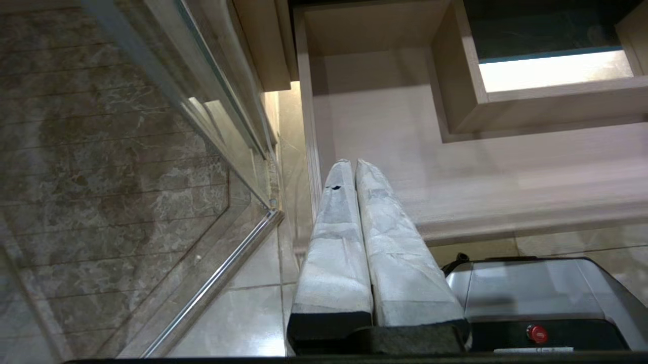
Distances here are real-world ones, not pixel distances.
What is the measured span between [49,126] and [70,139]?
0.230ft

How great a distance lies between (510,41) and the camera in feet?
2.163

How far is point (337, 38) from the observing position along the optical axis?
58.3 cm

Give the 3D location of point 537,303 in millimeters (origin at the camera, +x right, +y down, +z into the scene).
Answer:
(349, 189, 529)

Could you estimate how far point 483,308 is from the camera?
52.7cm

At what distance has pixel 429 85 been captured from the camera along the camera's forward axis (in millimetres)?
607

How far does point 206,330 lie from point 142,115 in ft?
1.789

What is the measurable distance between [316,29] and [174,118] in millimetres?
458

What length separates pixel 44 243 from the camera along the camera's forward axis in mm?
736

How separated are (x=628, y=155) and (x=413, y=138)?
1.241 ft

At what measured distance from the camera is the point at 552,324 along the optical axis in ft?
1.705

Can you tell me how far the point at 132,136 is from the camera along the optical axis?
2.673 ft

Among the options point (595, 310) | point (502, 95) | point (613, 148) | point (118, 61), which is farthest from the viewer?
point (118, 61)

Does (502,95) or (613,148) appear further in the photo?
(613,148)

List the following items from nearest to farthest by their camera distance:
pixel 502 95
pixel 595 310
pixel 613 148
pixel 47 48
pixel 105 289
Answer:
pixel 502 95 → pixel 595 310 → pixel 613 148 → pixel 105 289 → pixel 47 48

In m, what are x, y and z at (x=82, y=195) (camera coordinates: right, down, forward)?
(-0.555, 0.019, 0.766)

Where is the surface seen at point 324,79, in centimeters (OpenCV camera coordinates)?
(0.5, -19.9, 60.8)

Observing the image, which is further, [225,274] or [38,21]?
[38,21]

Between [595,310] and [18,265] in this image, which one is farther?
[18,265]

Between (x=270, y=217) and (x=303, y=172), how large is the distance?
0.147m

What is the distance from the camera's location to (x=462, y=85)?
1.672 ft

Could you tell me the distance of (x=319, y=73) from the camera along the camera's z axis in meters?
0.609

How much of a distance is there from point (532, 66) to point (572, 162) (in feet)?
0.673
